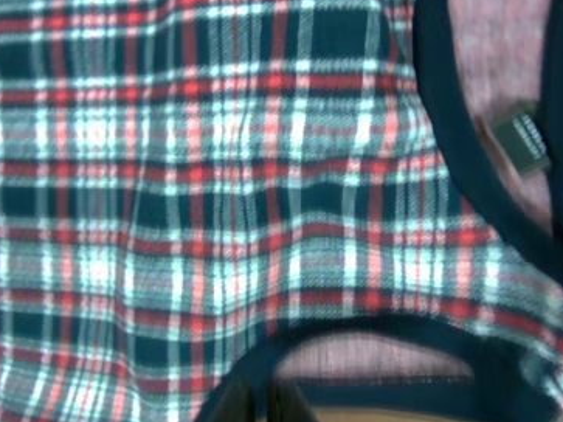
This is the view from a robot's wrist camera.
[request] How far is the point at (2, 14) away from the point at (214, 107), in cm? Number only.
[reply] 13.0
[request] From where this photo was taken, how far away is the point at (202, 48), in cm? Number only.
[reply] 21.0
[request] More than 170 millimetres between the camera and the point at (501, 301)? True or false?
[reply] True.
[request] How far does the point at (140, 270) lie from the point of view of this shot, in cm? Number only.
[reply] 25.0
